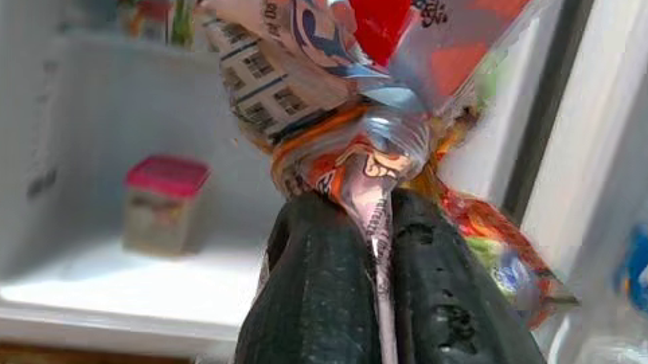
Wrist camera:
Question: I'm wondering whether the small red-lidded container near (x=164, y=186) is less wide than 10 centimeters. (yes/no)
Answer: yes

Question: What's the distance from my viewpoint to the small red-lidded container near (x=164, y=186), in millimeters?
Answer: about 453 millimeters

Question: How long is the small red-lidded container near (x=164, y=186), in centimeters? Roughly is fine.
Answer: about 9 centimeters

